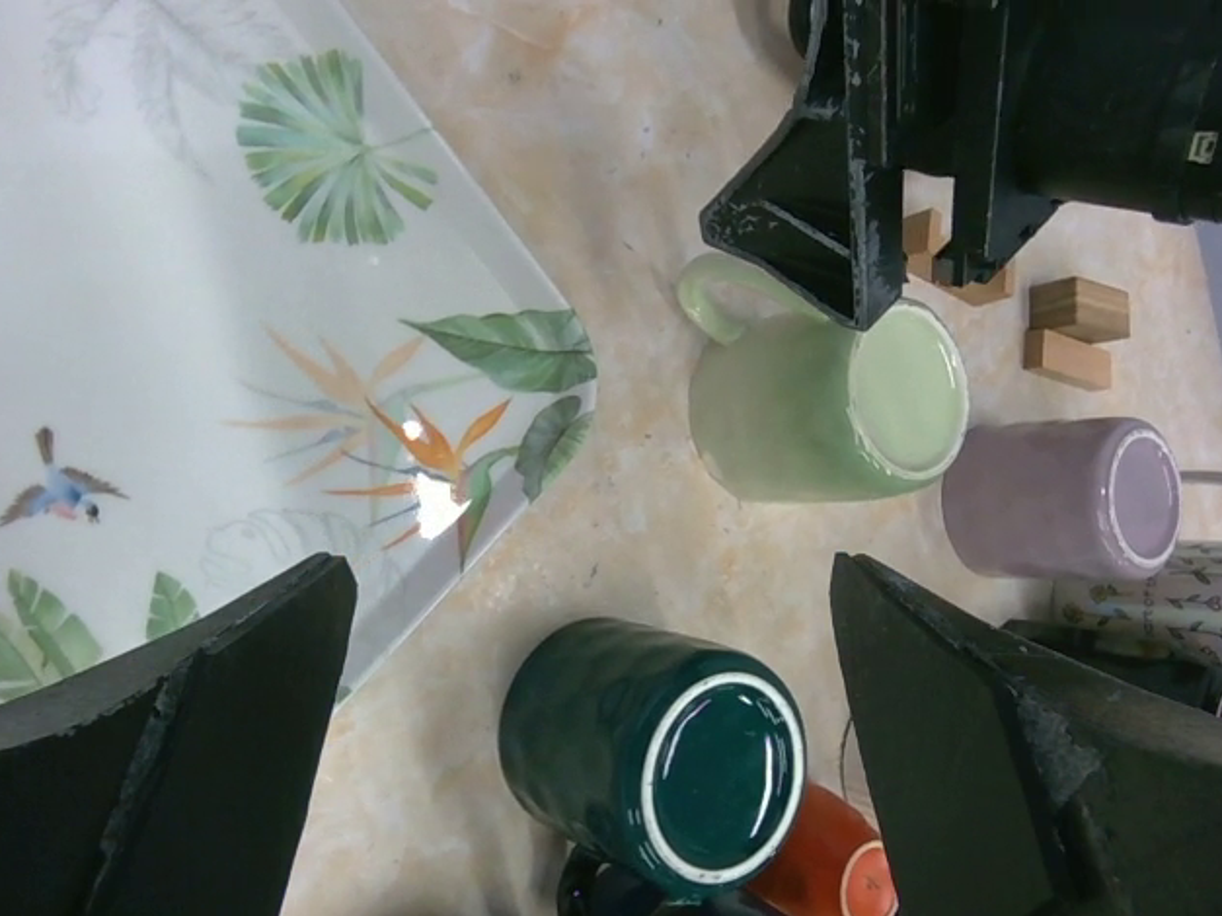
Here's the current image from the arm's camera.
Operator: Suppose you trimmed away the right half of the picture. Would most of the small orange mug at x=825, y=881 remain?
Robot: No
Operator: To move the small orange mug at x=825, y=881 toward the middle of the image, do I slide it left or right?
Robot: Left
